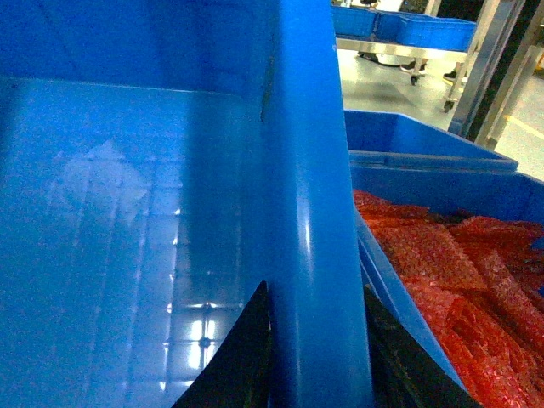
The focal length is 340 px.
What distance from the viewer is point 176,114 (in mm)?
262

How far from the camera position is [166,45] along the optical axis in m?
0.244

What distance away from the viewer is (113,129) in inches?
9.98

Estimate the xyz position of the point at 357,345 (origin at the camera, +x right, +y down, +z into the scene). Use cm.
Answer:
(1.6, 2.7, 6.8)

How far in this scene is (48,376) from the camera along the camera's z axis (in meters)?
0.191

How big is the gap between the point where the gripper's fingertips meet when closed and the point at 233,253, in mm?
136

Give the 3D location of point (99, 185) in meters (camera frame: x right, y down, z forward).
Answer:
(-0.125, -0.018, 0.239)

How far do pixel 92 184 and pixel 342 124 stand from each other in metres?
0.211

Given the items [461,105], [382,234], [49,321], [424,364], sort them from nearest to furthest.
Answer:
[424,364], [49,321], [382,234], [461,105]

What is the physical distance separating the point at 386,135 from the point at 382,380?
103.5 cm

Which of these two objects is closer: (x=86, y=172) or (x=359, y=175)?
(x=86, y=172)

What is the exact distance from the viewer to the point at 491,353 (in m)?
0.319

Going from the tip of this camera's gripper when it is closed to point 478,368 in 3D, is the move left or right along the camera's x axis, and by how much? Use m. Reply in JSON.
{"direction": "right", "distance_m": 0.162}

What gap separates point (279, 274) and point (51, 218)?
0.210m

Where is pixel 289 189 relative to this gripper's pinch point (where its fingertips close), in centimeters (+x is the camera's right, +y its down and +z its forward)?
(-0.6, -2.8, -2.0)

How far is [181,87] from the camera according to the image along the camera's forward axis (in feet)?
0.879

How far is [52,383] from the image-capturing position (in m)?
0.190

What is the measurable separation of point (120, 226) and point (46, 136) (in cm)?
9.1

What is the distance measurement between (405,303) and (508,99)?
77.1 cm

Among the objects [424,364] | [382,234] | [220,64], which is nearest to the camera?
[424,364]

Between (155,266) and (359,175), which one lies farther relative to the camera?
(359,175)

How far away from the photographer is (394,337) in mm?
76

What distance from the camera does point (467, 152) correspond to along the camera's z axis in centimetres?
72.9

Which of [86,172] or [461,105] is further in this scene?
[461,105]

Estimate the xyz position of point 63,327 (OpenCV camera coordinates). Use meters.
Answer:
(-0.128, 0.070, 0.202)

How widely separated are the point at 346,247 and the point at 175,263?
17.3 cm

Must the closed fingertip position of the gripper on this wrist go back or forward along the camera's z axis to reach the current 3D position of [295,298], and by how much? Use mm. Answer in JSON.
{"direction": "back", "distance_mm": 29}
